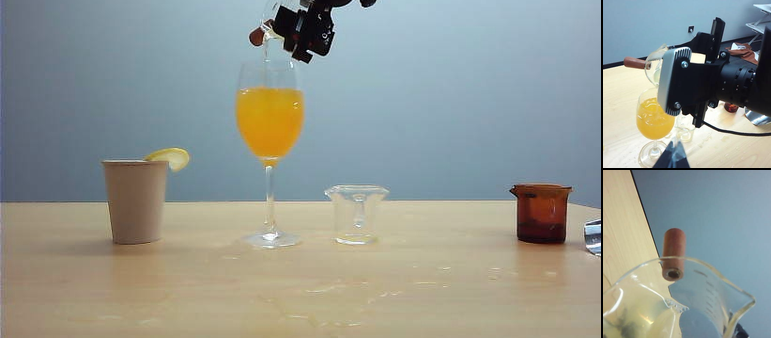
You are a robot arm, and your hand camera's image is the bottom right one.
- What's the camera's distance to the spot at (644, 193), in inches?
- 68.0in
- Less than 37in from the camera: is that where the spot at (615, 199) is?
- Yes
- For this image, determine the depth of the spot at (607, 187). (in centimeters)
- 43.8cm
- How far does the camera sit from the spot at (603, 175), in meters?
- 0.436m
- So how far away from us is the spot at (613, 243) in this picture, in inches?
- 15.8in
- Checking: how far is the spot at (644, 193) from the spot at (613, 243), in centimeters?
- 149.1cm
